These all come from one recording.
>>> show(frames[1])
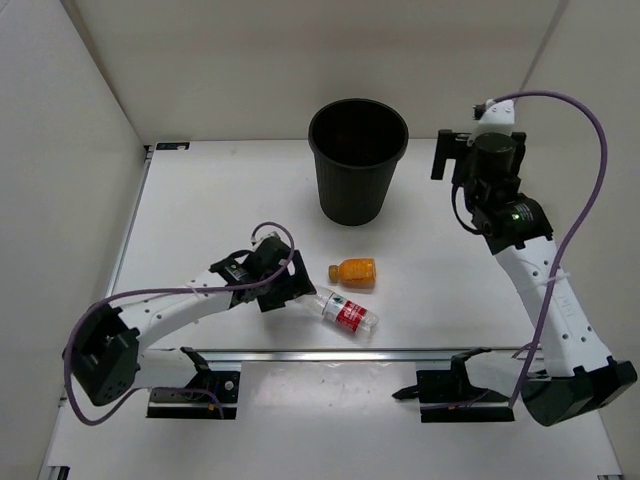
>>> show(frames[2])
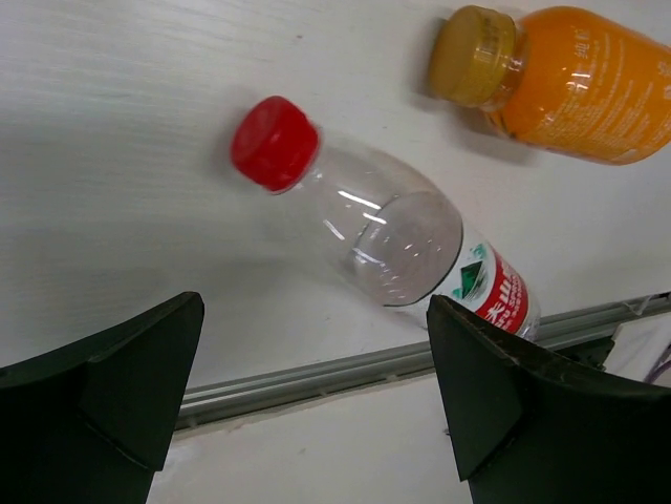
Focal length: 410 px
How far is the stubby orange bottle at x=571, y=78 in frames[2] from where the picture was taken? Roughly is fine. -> 17 cm
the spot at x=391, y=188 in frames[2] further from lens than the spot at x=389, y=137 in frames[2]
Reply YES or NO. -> NO
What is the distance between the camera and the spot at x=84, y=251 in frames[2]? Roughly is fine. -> 17 cm
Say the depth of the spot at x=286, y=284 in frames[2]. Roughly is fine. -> 23 cm
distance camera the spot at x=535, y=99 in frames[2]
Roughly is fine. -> 18 cm
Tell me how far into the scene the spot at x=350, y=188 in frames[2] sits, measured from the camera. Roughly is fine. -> 17 cm
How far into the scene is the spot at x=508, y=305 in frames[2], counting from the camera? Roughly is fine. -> 23 cm
